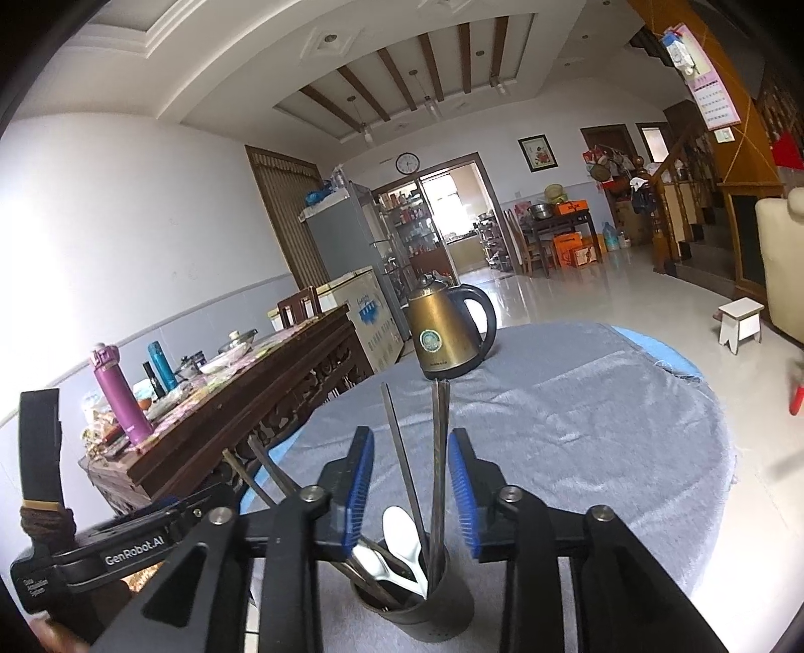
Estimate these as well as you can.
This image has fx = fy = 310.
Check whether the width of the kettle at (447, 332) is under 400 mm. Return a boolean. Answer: True
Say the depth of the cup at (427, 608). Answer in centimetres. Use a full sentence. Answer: Measured from the camera, the cup at (427, 608) is 16.2 cm away.
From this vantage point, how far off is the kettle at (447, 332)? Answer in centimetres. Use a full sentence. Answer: The range from the camera to the kettle at (447, 332) is 68.1 cm.
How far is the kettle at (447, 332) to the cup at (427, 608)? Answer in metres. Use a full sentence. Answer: The distance separating the kettle at (447, 332) and the cup at (427, 608) is roughly 0.571 m.
